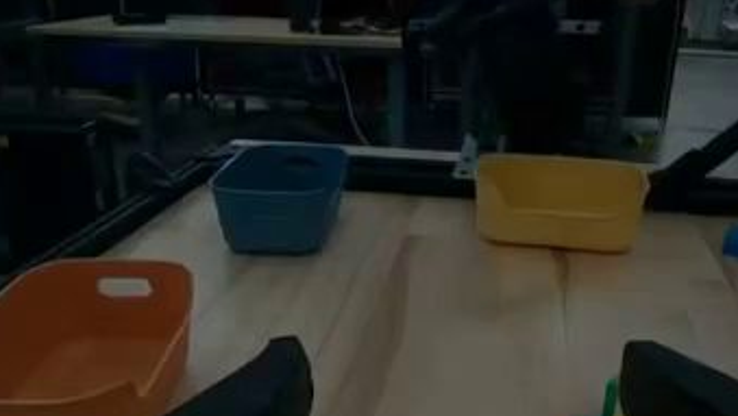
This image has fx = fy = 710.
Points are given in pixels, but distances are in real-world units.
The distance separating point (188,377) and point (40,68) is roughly 133 in.
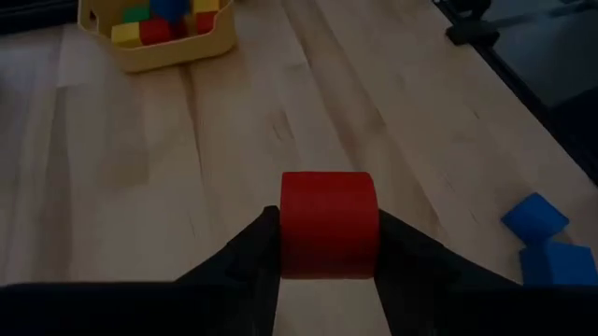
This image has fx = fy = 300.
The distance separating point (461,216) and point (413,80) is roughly 6 in.
